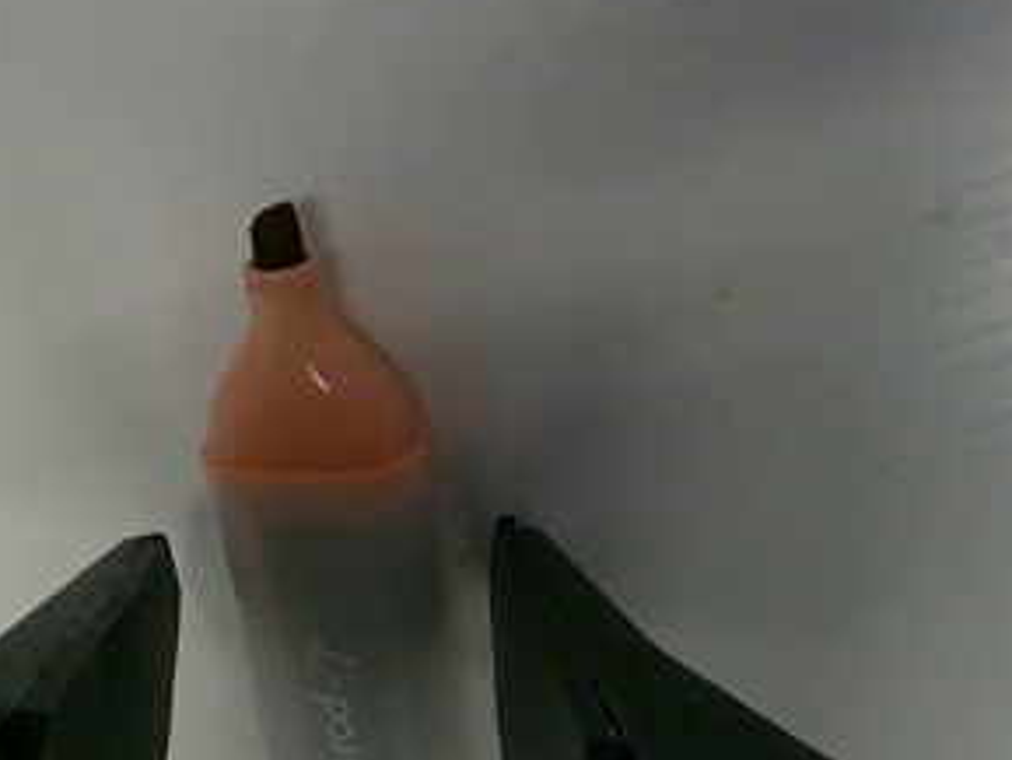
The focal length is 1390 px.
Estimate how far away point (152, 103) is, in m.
0.137
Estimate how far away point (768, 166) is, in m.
0.124
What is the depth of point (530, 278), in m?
0.135
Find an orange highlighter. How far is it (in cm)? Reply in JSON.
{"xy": [316, 450], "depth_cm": 14.4}
